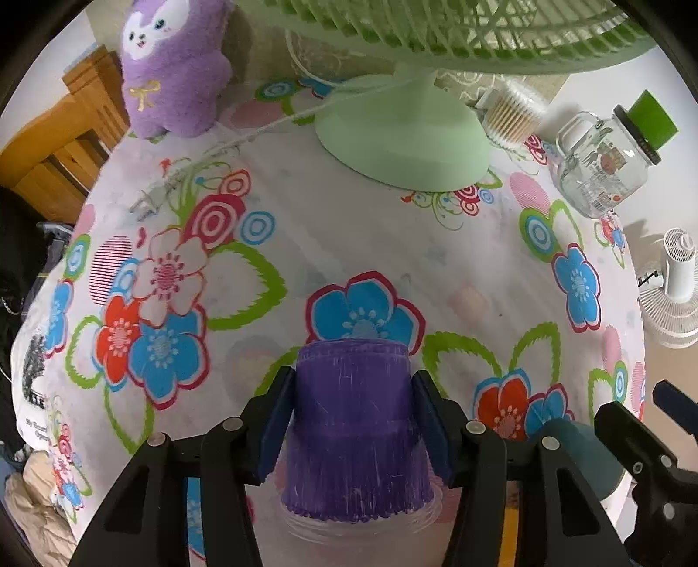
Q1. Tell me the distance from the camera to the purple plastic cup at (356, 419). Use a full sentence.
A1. The purple plastic cup at (356, 419) is at a depth of 9.5 cm.

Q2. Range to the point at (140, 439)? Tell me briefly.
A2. The depth of the point at (140, 439) is 13.1 cm.

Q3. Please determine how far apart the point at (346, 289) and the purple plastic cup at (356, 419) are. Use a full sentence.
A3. The segment joining the point at (346, 289) and the purple plastic cup at (356, 419) has a length of 9.3 cm.

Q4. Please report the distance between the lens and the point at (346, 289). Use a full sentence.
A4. Looking through the camera, the point at (346, 289) is about 17.1 cm away.

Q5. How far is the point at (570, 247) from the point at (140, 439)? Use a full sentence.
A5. Taking depth into account, the point at (570, 247) and the point at (140, 439) are 41.6 cm apart.

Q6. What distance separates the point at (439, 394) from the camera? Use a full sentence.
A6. Measured from the camera, the point at (439, 394) is 9.7 cm away.

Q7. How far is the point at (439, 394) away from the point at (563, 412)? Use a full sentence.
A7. The point at (439, 394) and the point at (563, 412) are 16.9 cm apart.

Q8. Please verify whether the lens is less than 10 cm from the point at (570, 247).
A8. no

